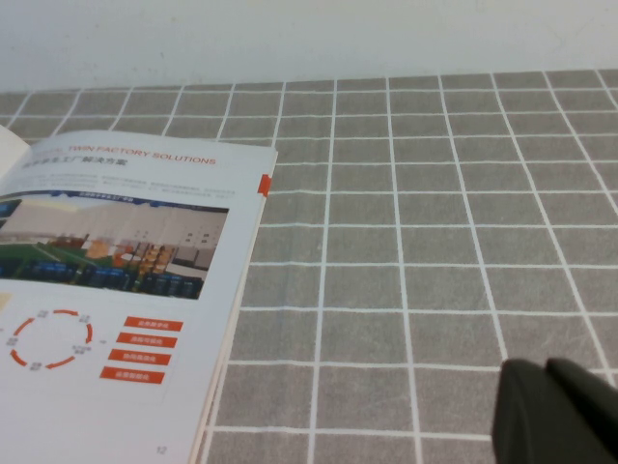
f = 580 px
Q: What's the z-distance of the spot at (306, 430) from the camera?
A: 27.3cm
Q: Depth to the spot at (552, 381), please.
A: 10.3cm
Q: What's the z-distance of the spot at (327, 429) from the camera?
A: 27.3cm
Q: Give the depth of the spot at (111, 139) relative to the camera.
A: 48.4cm
